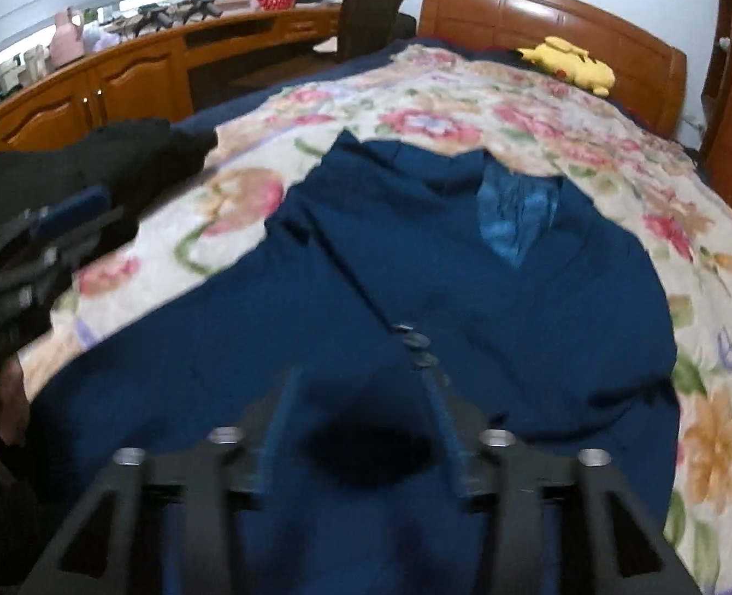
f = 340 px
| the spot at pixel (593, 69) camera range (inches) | 38 |
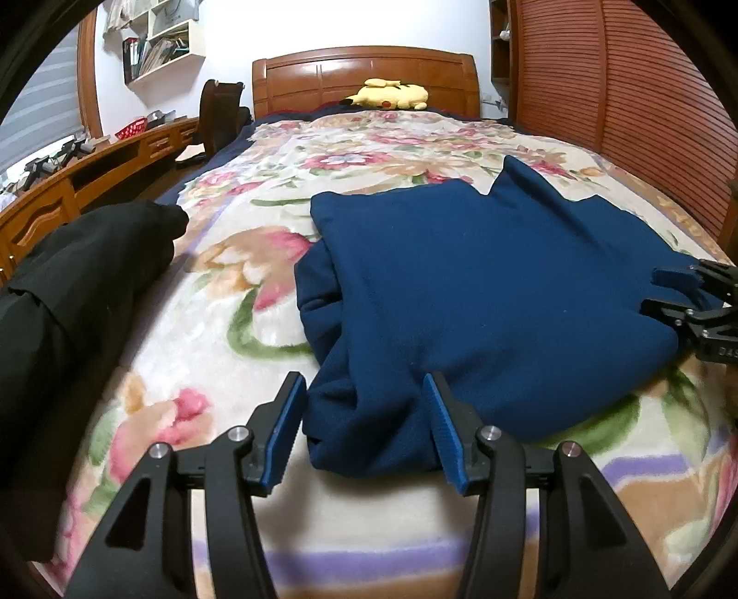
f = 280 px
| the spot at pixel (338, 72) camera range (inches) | 50 |
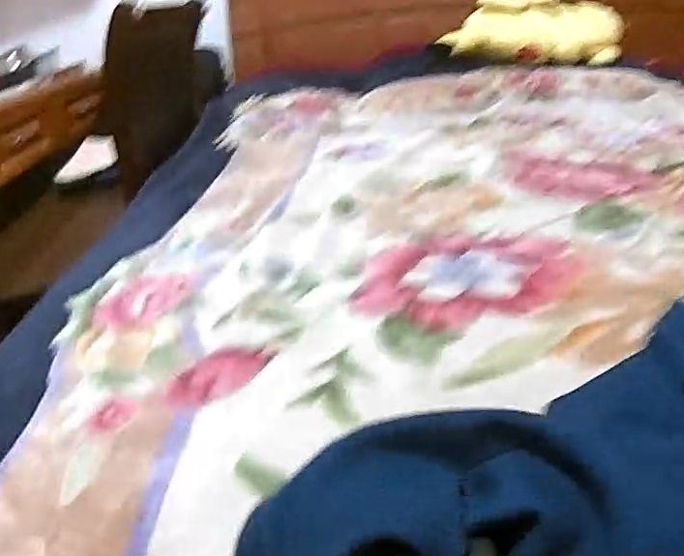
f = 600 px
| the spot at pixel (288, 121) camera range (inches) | 49 |
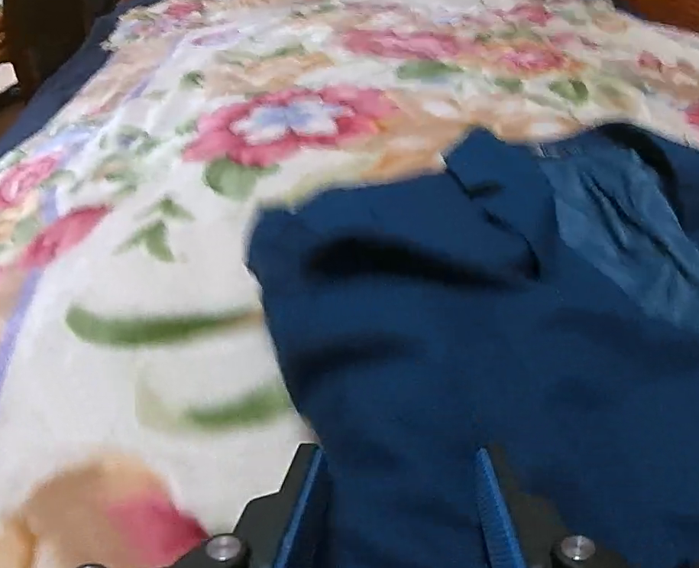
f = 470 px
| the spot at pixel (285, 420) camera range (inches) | 8 |
